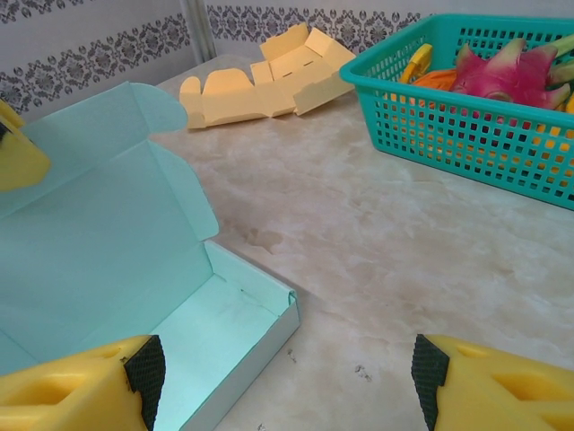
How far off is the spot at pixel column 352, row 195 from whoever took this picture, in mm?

397 millimetres, roughly.

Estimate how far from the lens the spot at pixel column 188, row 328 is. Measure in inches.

Its depth is about 11.5 inches.

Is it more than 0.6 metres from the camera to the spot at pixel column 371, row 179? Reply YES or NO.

NO

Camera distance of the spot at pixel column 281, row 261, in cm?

About 33.7 centimetres.

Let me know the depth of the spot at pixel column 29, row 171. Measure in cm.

I'd estimate 18.0 centimetres.

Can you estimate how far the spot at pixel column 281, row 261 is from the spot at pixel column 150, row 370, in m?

I'd say 0.253 metres.

